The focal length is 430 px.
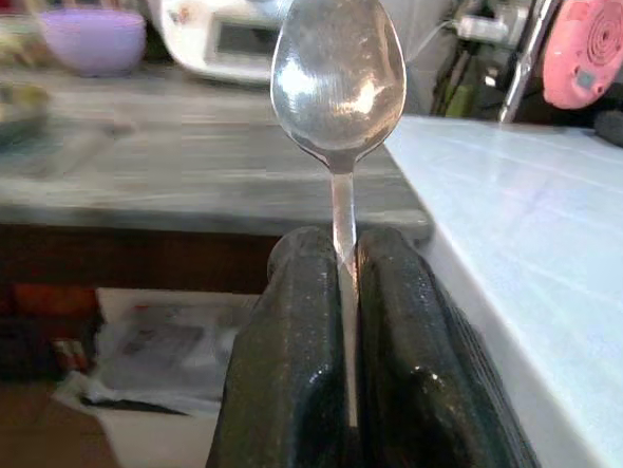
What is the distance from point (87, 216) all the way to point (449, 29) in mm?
673

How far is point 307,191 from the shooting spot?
0.328 metres

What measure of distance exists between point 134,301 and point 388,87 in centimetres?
86.3

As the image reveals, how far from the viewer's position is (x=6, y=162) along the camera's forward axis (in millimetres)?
334

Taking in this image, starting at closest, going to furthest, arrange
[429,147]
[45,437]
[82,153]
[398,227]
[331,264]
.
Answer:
[331,264] → [398,227] → [82,153] → [429,147] → [45,437]

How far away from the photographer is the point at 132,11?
2.515ft

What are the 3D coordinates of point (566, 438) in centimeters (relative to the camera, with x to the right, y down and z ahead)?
(9.6, 7.7, 15.9)

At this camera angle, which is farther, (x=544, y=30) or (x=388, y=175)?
(x=544, y=30)

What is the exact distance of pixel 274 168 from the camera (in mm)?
364

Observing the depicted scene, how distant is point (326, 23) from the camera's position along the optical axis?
12.3cm

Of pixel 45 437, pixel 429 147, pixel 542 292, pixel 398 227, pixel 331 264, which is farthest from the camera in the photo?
pixel 45 437

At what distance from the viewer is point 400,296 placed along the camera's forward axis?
66 mm

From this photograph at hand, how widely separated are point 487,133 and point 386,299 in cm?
52.8

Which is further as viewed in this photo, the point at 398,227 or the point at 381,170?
the point at 381,170

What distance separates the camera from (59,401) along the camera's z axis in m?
0.951

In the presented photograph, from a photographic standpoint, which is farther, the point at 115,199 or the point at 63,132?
the point at 63,132

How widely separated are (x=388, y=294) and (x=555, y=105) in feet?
1.917

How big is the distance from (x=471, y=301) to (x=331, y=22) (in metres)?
0.178

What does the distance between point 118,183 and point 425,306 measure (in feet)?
0.991

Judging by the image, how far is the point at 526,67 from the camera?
56.6 centimetres

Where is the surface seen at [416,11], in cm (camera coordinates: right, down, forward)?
(21.5, -45.6, 86.4)

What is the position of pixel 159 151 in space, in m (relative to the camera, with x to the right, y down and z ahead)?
(-0.134, -0.073, 0.378)

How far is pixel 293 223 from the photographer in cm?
29.0
